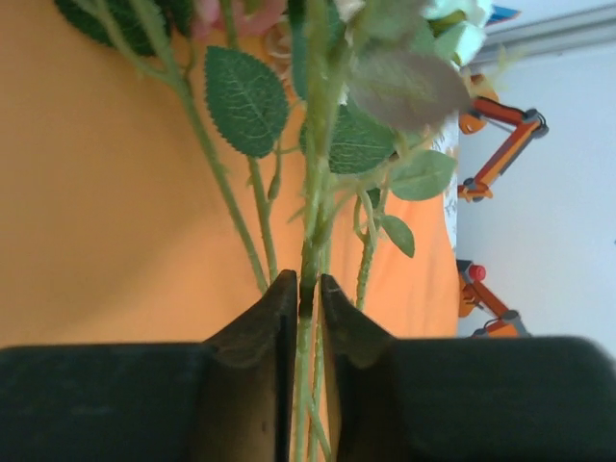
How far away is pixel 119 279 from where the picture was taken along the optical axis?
0.442ft

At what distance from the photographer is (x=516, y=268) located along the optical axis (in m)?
0.54

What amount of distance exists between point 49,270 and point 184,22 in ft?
0.34

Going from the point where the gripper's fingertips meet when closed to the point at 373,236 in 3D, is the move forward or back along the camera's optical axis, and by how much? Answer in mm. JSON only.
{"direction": "forward", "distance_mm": 100}

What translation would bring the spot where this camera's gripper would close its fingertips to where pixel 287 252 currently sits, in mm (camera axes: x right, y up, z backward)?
(-11, 7, -61)

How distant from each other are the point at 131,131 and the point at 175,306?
7.0 centimetres

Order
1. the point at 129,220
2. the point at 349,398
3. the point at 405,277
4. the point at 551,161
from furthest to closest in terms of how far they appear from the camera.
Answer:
the point at 551,161 > the point at 405,277 > the point at 129,220 > the point at 349,398

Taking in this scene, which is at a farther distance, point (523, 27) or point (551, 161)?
point (551, 161)

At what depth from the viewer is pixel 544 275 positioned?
0.52 meters

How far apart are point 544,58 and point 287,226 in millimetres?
471

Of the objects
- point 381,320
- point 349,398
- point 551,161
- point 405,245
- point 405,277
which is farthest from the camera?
point 551,161

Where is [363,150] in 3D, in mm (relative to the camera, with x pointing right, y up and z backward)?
(24, 32, -150)

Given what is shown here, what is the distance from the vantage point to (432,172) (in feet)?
0.72

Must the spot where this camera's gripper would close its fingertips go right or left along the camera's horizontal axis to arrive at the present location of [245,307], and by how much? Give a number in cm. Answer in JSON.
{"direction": "left", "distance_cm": 3.0}

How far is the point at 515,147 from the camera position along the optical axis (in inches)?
20.24

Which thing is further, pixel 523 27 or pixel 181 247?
pixel 523 27

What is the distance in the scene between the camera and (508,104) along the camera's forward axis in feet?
1.68

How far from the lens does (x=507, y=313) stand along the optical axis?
0.55 m

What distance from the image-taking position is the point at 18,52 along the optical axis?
0.11 meters

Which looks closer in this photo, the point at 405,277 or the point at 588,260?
the point at 405,277

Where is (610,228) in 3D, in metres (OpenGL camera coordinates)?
(0.384, 0.004, -0.467)

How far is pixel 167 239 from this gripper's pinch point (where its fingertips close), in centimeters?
5.8

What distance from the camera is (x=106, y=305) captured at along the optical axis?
0.430 ft

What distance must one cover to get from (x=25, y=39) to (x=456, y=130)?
0.47 m

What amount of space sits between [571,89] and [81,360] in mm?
593

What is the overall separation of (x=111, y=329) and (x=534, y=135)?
21.67 inches

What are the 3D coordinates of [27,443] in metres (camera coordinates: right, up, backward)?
(-0.021, -0.016, -0.029)
